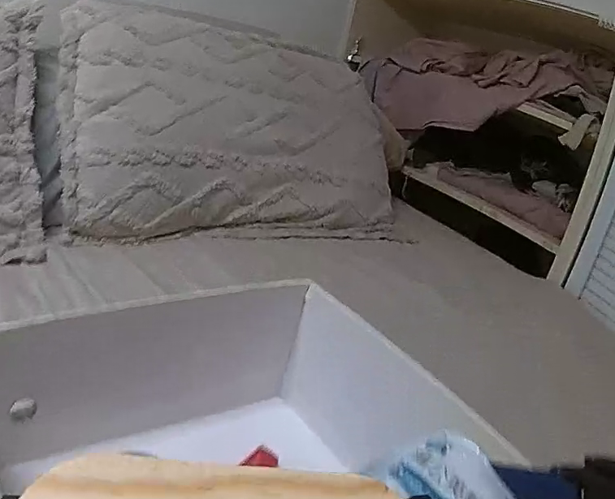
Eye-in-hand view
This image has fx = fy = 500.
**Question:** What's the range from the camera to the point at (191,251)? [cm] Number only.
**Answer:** 71.4

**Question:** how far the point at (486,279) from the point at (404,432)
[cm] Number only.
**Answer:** 67.5

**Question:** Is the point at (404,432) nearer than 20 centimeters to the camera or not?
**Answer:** nope

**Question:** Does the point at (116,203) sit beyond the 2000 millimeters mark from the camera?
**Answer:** nope

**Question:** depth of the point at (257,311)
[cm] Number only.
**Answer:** 36.7

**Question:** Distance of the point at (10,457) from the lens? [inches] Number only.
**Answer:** 10.7

